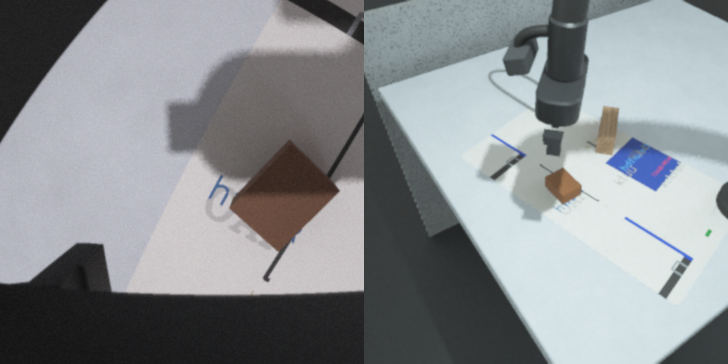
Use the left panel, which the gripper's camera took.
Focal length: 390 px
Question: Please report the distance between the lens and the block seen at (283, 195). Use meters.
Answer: 0.213 meters

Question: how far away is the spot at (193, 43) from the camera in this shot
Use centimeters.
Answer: 23.0 centimeters

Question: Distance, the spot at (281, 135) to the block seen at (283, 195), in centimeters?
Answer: 4.0 centimeters

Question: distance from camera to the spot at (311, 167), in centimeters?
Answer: 20.6 centimeters

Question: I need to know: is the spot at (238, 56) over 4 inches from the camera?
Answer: yes

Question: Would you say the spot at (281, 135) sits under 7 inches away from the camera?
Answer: no

